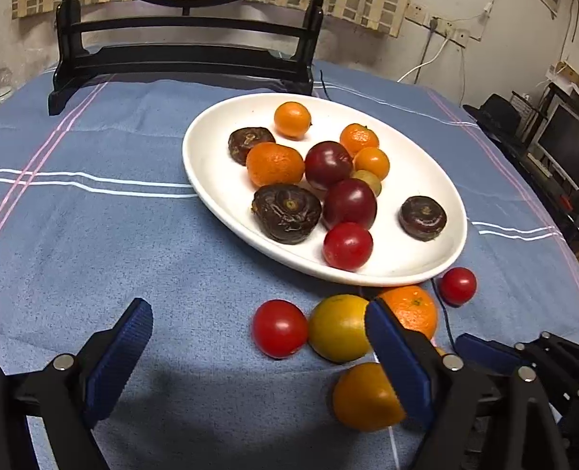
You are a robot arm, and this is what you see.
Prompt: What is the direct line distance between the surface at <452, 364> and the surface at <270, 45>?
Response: around 1.129 meters

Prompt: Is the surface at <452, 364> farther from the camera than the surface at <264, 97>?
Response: no

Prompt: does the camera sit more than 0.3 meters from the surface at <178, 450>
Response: no

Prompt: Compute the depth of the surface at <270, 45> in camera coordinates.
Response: around 0.922 meters

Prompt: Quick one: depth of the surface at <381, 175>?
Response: around 0.258 meters

